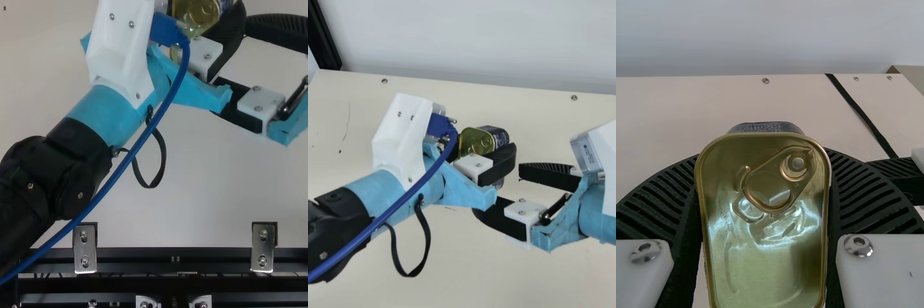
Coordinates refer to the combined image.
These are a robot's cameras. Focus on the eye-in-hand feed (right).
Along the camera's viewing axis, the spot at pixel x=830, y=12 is 498 mm out.
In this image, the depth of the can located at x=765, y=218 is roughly 104 mm.
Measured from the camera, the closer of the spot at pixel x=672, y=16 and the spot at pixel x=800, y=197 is the spot at pixel x=800, y=197.
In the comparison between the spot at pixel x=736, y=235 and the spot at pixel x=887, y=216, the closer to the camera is the spot at pixel x=887, y=216.
